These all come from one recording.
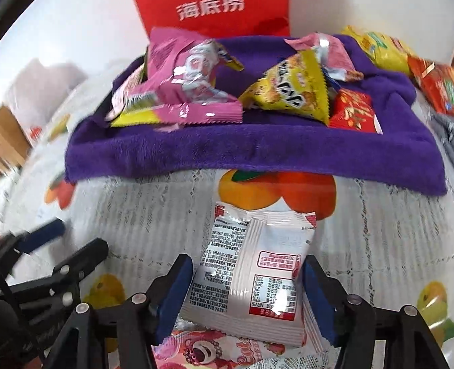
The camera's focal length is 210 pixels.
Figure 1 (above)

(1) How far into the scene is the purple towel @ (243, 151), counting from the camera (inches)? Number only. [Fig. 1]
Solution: 5.4
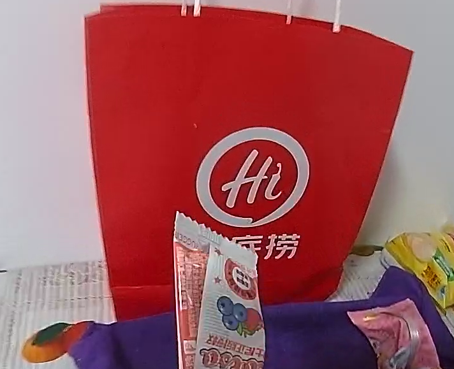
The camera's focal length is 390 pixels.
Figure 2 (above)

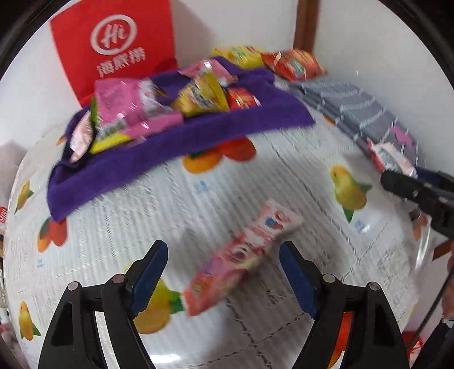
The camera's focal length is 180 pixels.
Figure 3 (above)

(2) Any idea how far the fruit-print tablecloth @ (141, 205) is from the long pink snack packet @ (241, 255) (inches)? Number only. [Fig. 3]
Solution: 4.3
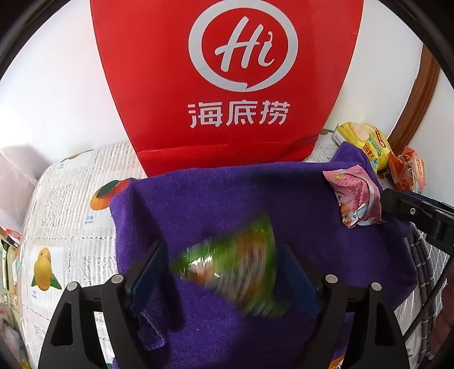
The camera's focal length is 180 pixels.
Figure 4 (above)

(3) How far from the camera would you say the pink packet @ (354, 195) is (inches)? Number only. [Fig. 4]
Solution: 6.4
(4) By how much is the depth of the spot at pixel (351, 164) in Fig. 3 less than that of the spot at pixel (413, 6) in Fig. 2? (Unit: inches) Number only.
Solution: 7.1
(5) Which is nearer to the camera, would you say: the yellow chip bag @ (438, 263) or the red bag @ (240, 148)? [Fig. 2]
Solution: red bag
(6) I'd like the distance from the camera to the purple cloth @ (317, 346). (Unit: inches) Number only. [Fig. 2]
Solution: 13.1
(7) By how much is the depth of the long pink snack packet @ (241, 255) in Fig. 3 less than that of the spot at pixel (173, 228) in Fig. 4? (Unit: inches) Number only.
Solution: 2.1
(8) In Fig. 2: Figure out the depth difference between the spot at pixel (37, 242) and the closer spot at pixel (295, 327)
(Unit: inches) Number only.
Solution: 2.3
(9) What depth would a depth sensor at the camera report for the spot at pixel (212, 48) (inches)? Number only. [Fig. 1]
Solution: 5.0
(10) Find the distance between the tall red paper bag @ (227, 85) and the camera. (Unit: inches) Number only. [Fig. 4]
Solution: 4.7
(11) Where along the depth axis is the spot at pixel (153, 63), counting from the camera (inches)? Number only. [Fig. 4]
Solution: 3.6
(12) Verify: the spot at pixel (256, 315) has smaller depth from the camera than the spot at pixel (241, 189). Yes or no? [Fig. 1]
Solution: Yes.
